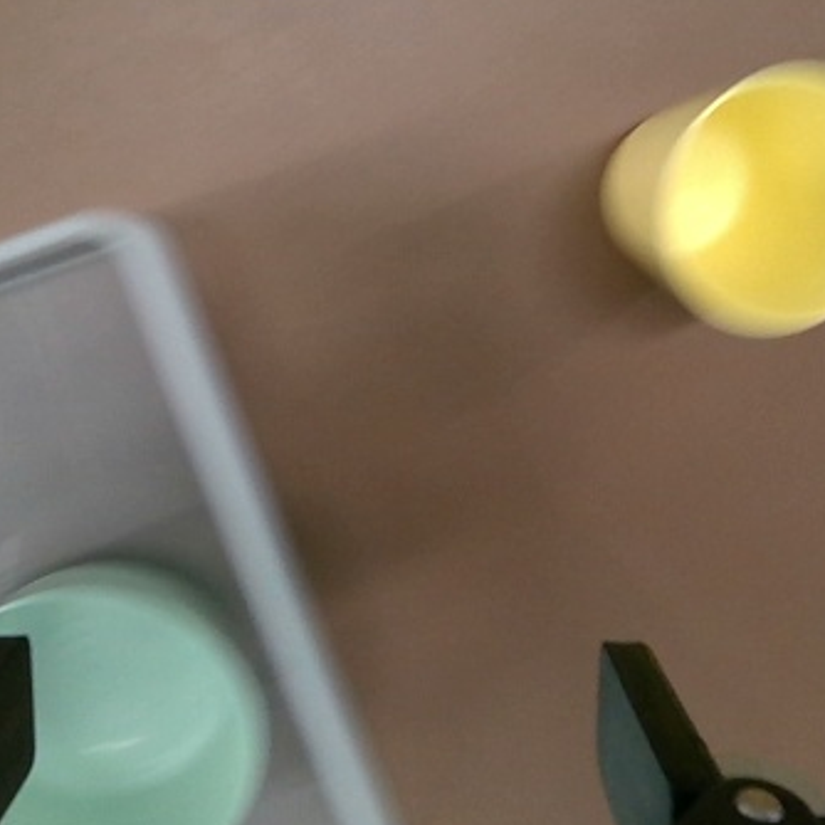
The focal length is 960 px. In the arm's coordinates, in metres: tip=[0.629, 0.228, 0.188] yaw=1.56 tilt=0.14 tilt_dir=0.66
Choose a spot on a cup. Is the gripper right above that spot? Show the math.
Cup: at (759, 196)
Spot straight below the gripper: (305, 358)
Offset right in the picture ≈ 0.166 m
Offset up in the picture ≈ 0.057 m
Picture right, in the arm's axes = (cos(yaw), sin(yaw)) = (cos(1.56), sin(1.56)) = (0.011, 1.000)
Picture up, in the arm's axes = (-sin(yaw), cos(yaw)) = (-1.000, 0.011)
Move = offset right × picture right + offset up × picture up = 0.166 × (0.011, 1.000) + 0.057 × (-1.000, 0.011) = (-0.055, 0.167) m
New position = tip + move = (0.629, 0.228) + (-0.055, 0.167) = (0.574, 0.395) m
Length of the move = √((-0.055)² + 0.167²) = 0.176 m
Lined up (within 0.02 m)? 0.176 ≥ 0.02, so no
